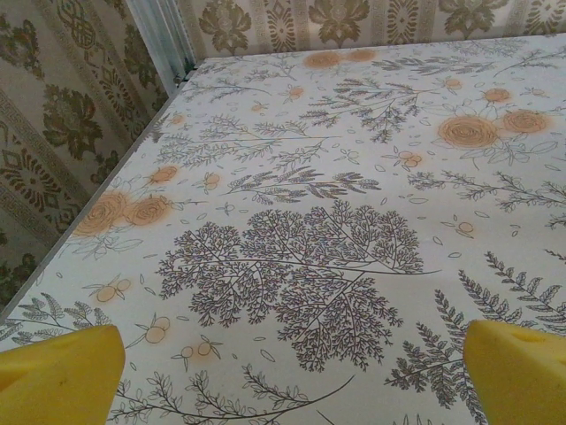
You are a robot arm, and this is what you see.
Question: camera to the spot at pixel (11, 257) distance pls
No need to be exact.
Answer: About 0.28 m from the camera.

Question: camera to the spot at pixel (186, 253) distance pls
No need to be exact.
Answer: About 0.22 m from the camera.

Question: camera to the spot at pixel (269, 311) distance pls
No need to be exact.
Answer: About 0.18 m from the camera.

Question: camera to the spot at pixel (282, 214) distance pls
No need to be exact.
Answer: About 0.23 m from the camera.

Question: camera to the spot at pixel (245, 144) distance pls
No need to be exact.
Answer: About 0.29 m from the camera.

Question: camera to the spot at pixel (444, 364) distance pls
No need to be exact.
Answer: About 0.15 m from the camera.

